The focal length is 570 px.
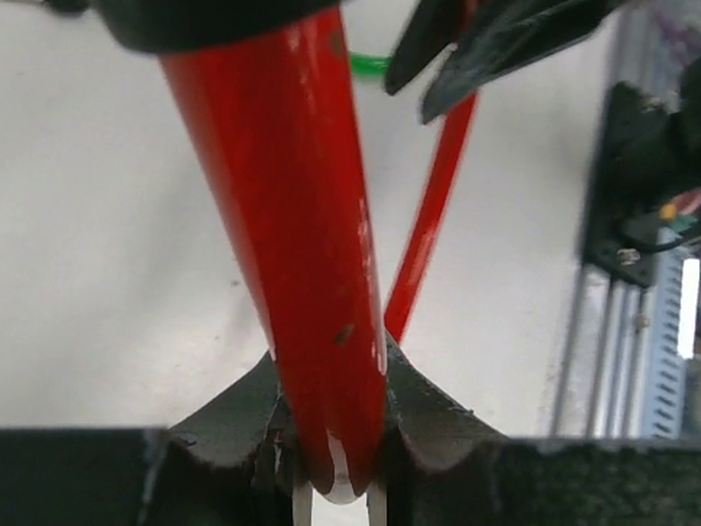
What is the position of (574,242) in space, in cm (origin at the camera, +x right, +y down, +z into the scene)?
(18.1, -1.6, 46.1)

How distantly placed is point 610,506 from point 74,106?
0.376 meters

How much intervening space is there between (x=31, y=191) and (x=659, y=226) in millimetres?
481

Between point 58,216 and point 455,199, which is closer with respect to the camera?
point 58,216

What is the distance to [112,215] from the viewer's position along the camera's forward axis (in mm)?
330

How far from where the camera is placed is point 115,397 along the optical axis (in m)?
0.302

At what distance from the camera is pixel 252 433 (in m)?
0.076

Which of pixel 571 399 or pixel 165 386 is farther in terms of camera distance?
pixel 571 399

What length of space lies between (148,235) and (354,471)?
0.277m

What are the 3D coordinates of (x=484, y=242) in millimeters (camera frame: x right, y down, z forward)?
(100, -15, 427)

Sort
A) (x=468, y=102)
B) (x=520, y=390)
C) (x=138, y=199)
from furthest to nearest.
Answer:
(x=520, y=390) > (x=138, y=199) > (x=468, y=102)

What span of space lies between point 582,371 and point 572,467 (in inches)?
16.97

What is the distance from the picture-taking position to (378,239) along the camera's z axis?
0.393 metres

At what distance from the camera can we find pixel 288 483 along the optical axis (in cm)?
7.6

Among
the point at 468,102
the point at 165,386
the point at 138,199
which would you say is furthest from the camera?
the point at 138,199

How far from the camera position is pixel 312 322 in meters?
0.063

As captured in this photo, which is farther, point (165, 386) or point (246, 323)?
point (246, 323)

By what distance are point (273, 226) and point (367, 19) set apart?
0.440 metres

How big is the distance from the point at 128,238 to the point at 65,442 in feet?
1.043

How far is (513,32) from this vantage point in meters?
0.191

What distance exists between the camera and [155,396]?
31.0 cm

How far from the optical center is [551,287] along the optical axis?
0.438m

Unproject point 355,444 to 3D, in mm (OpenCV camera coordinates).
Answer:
(1, 27, 85)
